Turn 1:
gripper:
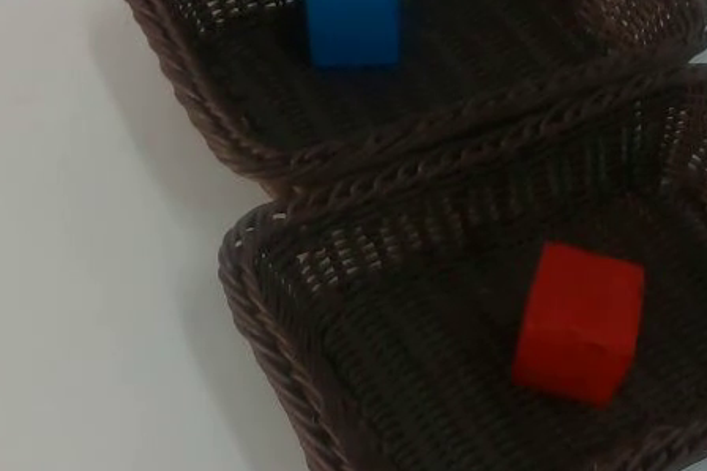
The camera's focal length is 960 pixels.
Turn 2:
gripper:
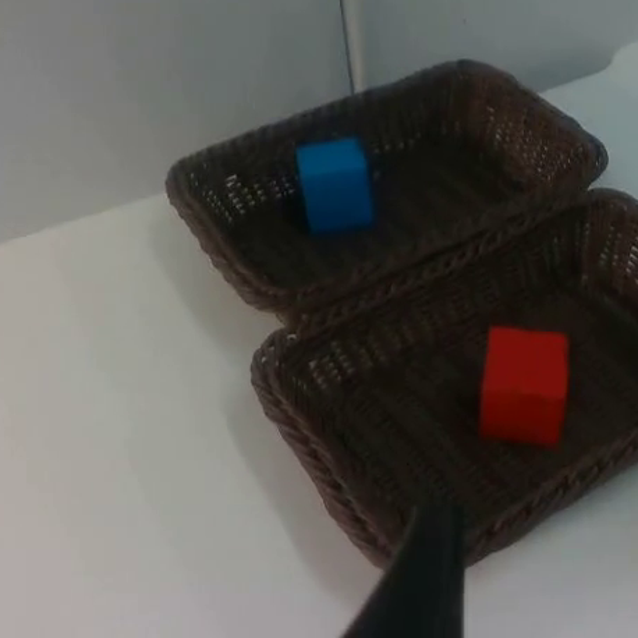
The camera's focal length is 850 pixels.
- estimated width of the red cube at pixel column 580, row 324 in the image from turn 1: 5.0 cm
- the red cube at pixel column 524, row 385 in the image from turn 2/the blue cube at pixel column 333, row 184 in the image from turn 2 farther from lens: the blue cube
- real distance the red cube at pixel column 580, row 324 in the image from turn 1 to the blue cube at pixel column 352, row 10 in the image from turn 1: 23.0 cm
